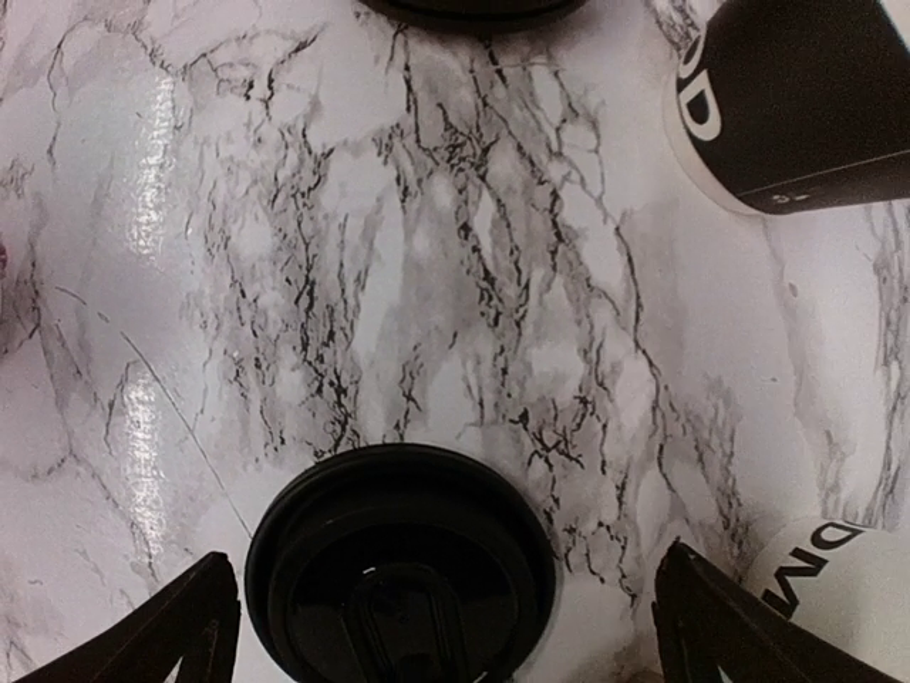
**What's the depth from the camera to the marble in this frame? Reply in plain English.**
About 0.128 meters from the camera.

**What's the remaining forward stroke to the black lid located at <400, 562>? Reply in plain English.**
About 0.014 meters.

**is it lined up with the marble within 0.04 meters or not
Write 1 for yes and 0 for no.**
0

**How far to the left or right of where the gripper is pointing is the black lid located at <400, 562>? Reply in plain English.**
Looks like 0.012 meters left.

